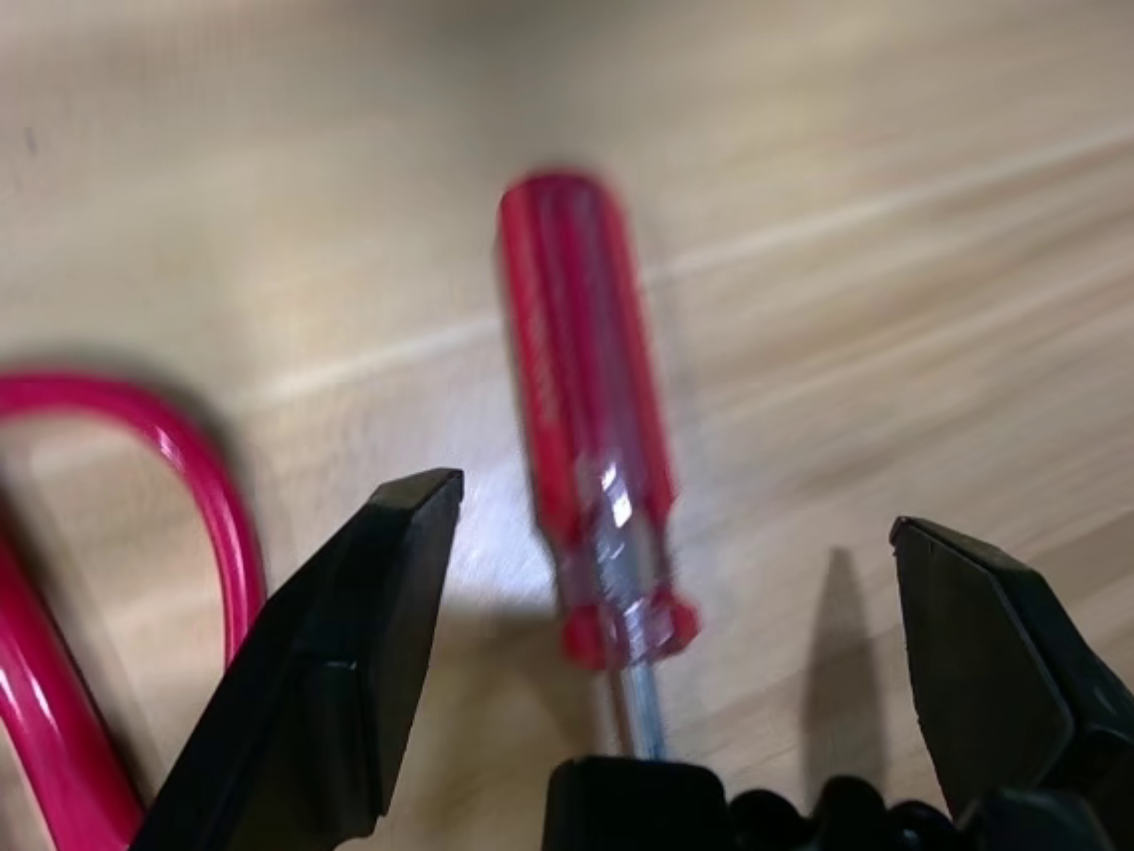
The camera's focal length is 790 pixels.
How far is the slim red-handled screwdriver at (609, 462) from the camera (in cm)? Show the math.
Actual size: about 2.4 cm
Edges: (528, 476), (668, 452)
Size in the image = sqrt((668 - 528)^2 + (476 - 452)^2) = 142 px
Distance = focal length * actual size / size in the image = 790 * 2.4 / 142 = 13.4 cm
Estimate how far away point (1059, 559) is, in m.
0.153
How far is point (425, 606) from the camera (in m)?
0.110
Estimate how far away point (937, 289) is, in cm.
16.3
